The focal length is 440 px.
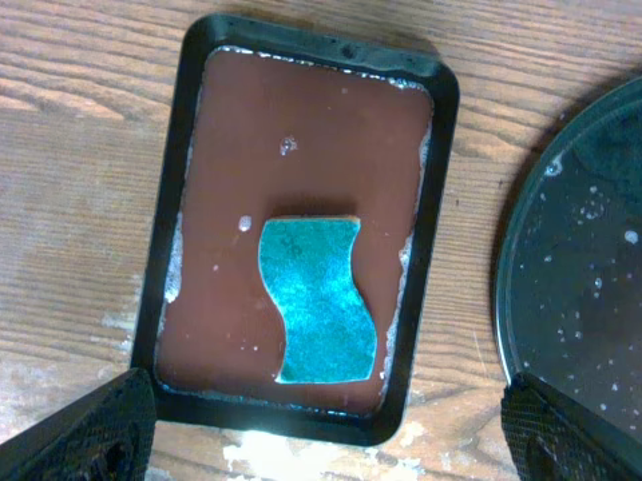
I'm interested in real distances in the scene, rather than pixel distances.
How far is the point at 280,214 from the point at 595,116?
0.256 meters

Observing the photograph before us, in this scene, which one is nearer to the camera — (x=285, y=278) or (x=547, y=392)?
(x=547, y=392)

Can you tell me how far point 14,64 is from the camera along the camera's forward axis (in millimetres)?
312

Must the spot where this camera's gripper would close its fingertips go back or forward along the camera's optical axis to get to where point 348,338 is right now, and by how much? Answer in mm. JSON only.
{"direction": "forward", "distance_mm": 214}

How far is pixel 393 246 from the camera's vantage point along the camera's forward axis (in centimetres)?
32.8

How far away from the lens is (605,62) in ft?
1.116

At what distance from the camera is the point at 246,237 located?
0.322m

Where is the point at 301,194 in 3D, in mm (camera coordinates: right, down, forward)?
(-14, -34, 323)

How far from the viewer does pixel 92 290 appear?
32.0cm

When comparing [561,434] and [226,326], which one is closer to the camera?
[561,434]

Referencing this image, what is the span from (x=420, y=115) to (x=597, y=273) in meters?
0.188

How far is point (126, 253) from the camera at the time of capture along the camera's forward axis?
1.052 feet

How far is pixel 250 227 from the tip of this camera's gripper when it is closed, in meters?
0.236

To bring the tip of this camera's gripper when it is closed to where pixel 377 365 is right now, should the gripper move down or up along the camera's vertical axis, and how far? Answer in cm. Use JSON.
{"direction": "down", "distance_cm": 6.2}

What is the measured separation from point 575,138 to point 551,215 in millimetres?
63

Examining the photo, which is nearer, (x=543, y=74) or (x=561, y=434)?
(x=561, y=434)

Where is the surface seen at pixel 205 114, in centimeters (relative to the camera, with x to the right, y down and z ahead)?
(-8.4, -9.2, 31.7)

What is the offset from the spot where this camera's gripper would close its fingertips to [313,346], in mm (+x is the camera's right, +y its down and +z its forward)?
(-6, 42, 213)

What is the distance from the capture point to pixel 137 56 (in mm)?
317

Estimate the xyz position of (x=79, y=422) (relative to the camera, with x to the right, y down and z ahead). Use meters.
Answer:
(-0.038, 0.029, 0.069)

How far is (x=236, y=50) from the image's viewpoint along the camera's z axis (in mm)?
316

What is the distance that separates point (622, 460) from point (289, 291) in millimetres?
255

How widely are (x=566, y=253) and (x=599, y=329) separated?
0.068 m

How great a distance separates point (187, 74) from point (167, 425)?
0.255m

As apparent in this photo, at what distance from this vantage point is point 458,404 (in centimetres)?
33.9
